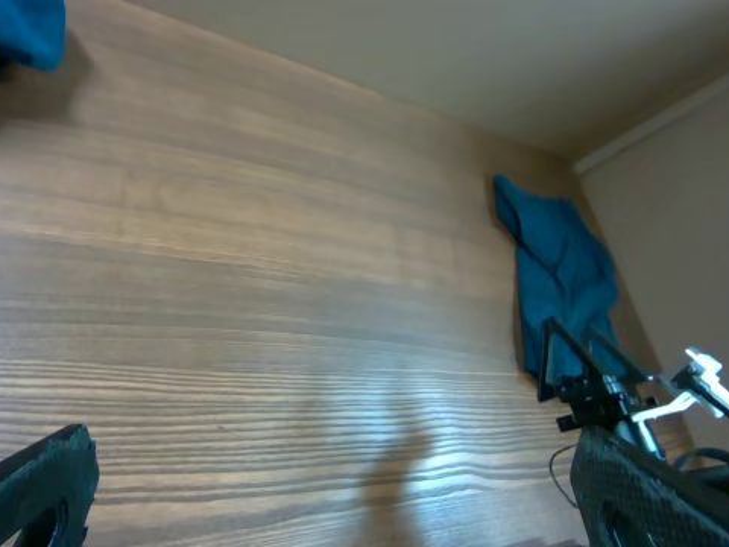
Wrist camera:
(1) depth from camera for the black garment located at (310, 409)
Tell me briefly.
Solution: No black garment in view, so I can't say.
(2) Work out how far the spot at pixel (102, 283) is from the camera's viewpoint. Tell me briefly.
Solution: Seen from the camera, the spot at pixel (102, 283) lies at a depth of 458 mm.
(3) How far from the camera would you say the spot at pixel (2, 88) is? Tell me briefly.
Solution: Relative to the camera, the spot at pixel (2, 88) sits at a depth of 488 mm.
